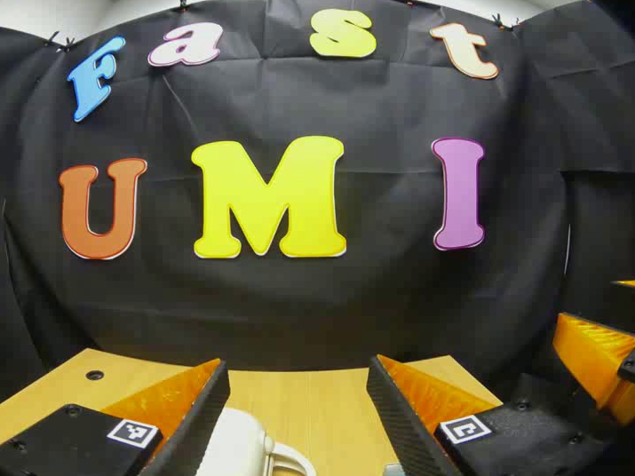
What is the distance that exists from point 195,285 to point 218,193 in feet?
0.766

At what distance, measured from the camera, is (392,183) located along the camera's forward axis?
58.7 centimetres

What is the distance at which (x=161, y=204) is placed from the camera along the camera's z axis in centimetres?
56.0

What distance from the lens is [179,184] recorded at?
56.3cm

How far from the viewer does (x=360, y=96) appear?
582mm

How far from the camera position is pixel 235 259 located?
22.49 inches

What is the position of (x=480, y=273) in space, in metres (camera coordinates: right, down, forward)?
(0.406, 0.097, 0.611)

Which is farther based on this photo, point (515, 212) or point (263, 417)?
point (515, 212)

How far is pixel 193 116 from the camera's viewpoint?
55.6 cm

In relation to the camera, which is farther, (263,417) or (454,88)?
(454,88)

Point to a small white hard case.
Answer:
(234, 469)

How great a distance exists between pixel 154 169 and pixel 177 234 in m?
0.188

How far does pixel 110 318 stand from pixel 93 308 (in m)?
0.062

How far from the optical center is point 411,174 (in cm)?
58.6

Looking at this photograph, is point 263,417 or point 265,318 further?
point 265,318

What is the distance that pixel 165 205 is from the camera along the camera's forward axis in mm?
561

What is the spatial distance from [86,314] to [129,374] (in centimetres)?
22.4

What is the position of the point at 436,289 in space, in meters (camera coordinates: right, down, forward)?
(0.278, 0.133, 0.605)
